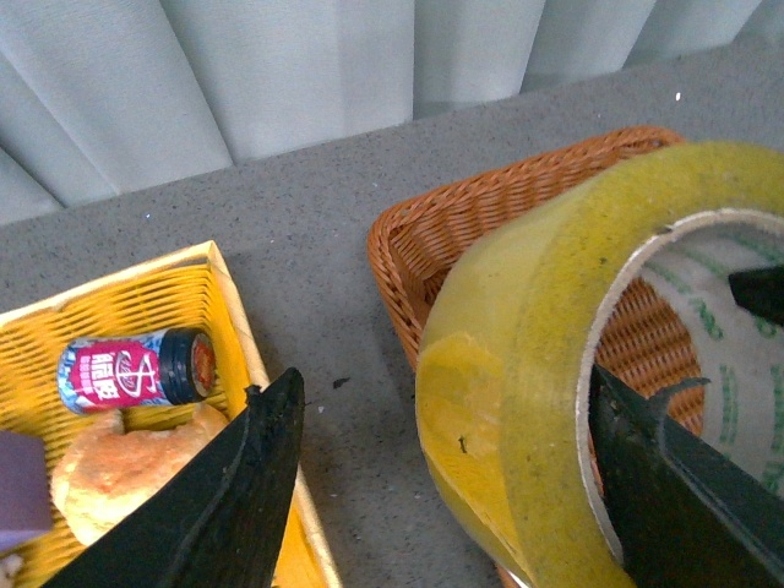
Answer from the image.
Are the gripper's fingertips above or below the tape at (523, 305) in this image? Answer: Below
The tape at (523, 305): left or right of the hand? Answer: Right
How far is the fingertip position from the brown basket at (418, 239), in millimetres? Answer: 238 mm
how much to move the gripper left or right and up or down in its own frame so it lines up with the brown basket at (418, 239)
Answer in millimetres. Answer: 8 mm to the right and 63 mm down
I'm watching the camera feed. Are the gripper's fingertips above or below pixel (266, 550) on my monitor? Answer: Above
